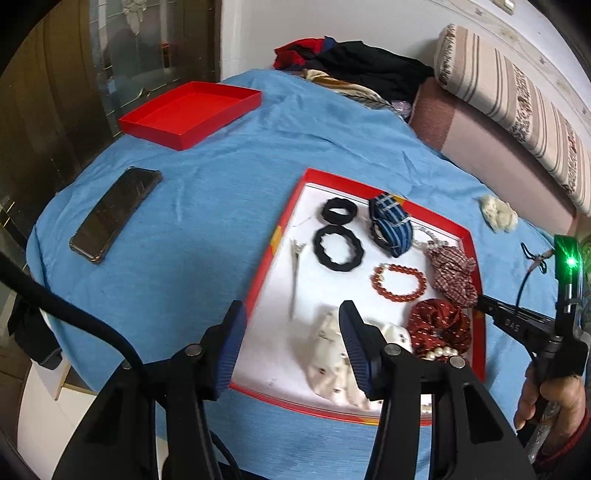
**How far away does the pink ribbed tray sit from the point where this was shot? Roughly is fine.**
Not in view

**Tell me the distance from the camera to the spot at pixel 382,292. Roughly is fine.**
22 cm

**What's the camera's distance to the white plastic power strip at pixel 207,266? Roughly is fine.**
No white plastic power strip in view

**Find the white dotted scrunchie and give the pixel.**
334,355

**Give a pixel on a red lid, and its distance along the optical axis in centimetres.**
190,115, 39 cm

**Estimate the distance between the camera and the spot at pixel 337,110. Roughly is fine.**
44 cm

